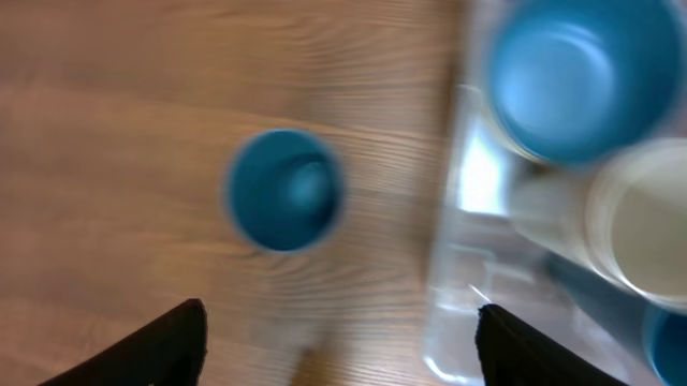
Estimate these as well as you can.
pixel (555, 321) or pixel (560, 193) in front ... pixel (560, 193)
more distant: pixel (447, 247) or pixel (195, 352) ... pixel (447, 247)
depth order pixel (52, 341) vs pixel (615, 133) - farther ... pixel (52, 341)
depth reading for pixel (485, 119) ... 39 cm
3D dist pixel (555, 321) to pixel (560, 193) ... 21 cm
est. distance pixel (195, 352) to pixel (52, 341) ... 53 cm
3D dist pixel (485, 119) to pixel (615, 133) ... 12 cm
